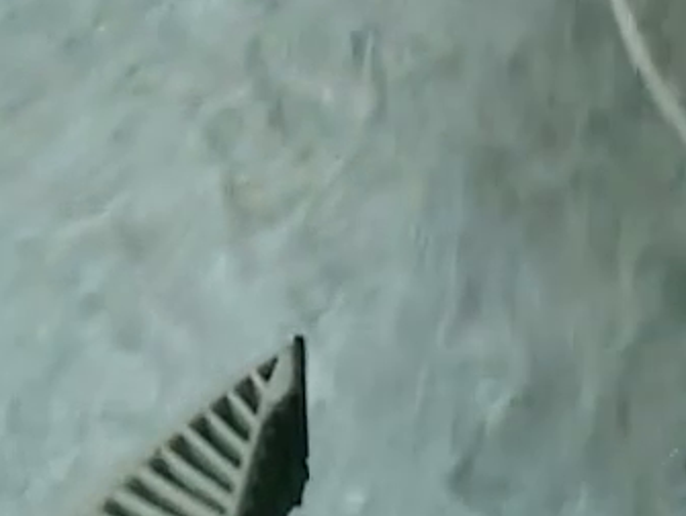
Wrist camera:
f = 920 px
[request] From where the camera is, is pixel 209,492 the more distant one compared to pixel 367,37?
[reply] Nope.
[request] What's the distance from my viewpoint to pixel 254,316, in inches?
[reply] 9.6
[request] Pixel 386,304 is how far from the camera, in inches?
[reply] 9.3
